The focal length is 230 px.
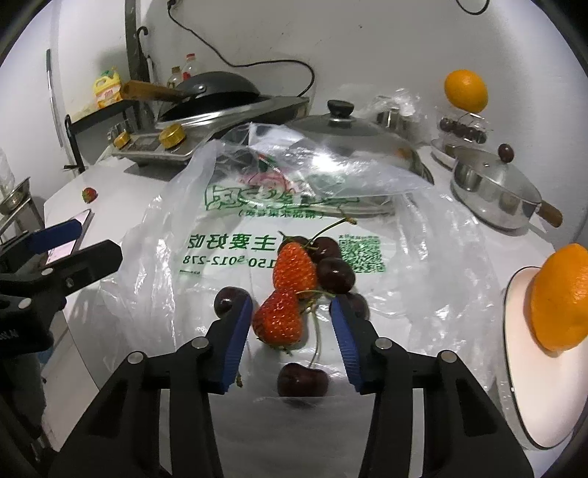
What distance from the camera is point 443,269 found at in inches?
5.27

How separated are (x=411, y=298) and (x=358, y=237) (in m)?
0.086

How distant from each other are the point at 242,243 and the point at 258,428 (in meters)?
0.165

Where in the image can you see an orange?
(562,298)

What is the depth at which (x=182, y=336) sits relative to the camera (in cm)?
14.4

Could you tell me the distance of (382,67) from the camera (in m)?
0.408

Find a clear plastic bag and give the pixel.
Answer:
[228, 249]

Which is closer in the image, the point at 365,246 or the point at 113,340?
the point at 113,340

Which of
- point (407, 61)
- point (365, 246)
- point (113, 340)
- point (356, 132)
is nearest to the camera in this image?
point (113, 340)

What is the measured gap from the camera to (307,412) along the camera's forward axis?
0.106m

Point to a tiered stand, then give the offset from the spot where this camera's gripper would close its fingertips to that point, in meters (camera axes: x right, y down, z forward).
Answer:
(461, 131), offset (0.327, -0.248, 0.177)

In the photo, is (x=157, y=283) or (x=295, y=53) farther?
(x=295, y=53)

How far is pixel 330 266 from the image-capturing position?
15.4 cm

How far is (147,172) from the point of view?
15.49 inches

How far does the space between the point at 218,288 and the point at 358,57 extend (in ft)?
1.987

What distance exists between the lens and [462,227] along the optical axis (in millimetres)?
138

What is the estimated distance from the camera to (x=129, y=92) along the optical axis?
0.214 m

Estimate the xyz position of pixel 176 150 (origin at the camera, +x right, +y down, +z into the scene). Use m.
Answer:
(-0.158, -0.126, 0.269)

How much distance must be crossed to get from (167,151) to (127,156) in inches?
6.61

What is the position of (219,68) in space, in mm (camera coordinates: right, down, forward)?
(-252, -610, 601)

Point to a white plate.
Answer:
(521, 353)
